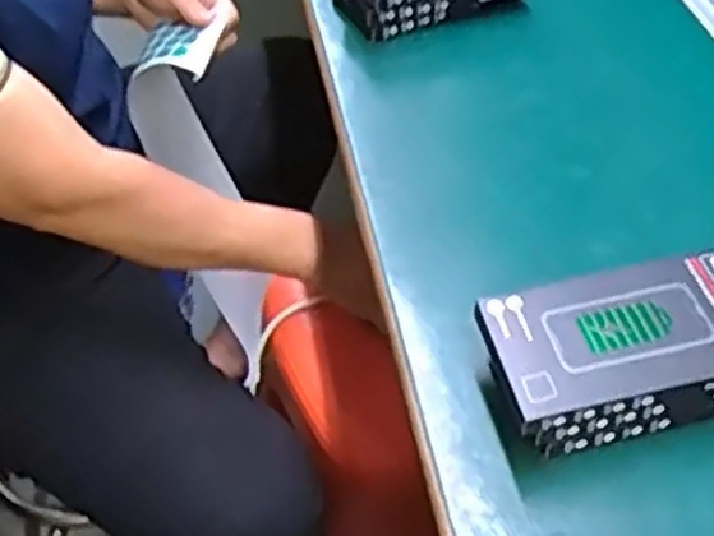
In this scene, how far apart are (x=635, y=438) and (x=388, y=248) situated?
0.189 m

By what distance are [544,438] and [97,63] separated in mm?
564

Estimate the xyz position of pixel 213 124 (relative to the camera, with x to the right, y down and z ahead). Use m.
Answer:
(-0.161, -0.162, 1.048)

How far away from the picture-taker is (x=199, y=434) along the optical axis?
776 mm

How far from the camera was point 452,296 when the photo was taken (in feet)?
1.762

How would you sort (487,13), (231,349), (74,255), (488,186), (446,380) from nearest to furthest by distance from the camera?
1. (446,380)
2. (488,186)
3. (487,13)
4. (74,255)
5. (231,349)

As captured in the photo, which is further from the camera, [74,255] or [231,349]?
[231,349]

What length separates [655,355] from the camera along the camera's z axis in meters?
0.439

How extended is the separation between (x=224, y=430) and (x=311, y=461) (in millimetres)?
78

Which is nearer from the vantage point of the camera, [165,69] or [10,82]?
[10,82]

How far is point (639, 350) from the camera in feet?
1.449

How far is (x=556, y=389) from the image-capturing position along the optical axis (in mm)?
431

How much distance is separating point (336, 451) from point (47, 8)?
435mm

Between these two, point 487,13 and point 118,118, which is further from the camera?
point 118,118

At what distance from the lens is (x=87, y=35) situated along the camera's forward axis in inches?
31.73

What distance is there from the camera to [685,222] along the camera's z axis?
574mm

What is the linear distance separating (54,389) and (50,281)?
0.096 meters

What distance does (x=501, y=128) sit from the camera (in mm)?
638

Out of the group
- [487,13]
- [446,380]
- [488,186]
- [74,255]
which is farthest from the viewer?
[74,255]

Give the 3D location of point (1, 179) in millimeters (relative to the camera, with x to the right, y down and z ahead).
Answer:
(-247, -62, 653)

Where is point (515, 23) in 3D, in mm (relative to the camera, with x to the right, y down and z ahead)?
(127, -196, 735)

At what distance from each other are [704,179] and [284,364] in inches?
16.25

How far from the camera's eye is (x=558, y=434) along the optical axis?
0.436 meters
